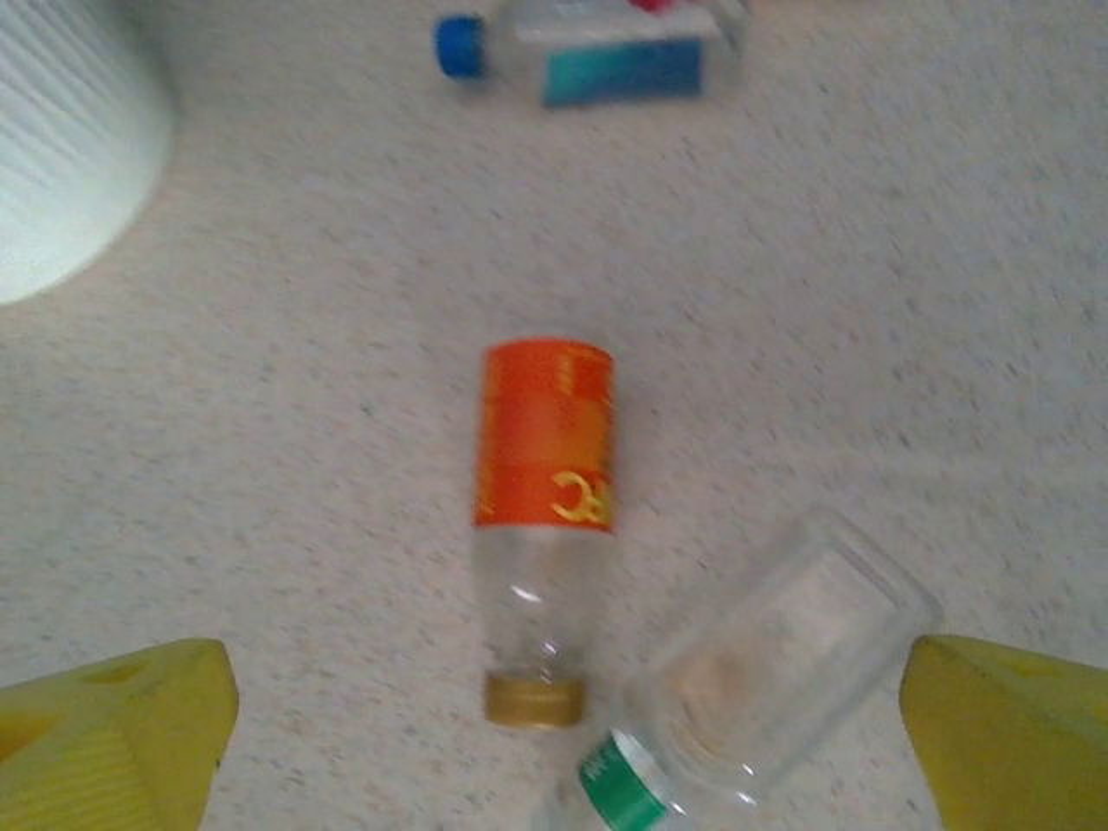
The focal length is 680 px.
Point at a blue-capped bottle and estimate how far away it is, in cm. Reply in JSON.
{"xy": [560, 52], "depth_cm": 35.0}
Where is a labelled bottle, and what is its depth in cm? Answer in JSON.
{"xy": [544, 442], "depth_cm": 26.3}
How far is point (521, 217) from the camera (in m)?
0.368
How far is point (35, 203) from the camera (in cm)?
36.1
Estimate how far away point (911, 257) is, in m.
0.324
